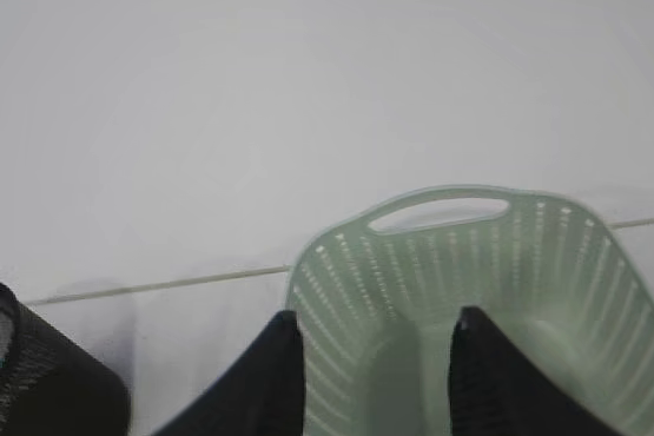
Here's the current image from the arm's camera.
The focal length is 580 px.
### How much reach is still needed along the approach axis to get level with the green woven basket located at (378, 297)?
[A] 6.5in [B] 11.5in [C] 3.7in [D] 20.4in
A

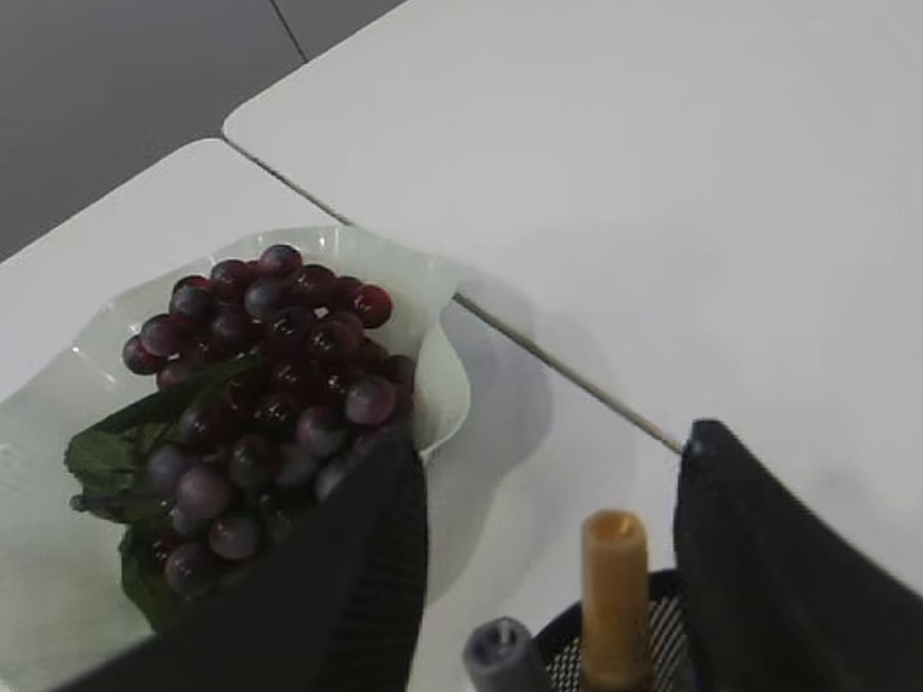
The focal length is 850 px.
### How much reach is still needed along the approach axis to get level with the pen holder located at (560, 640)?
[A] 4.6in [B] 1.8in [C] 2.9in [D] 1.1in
D

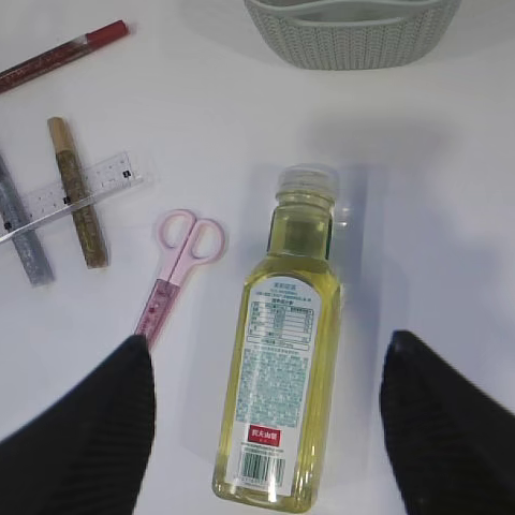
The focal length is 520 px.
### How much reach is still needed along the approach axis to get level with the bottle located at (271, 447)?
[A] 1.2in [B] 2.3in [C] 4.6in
C

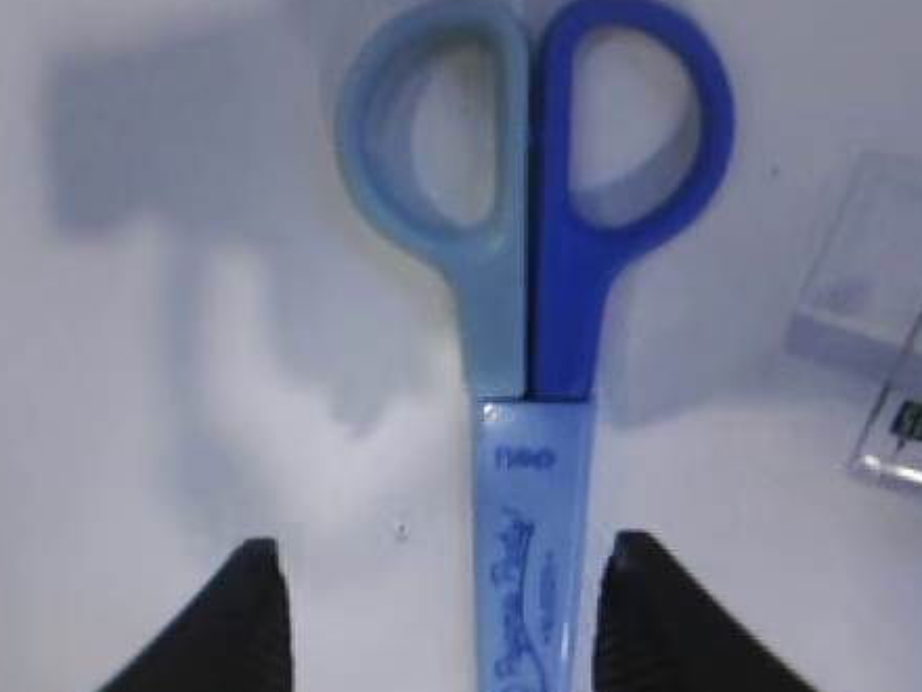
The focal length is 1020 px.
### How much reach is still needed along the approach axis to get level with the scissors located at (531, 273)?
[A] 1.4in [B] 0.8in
A

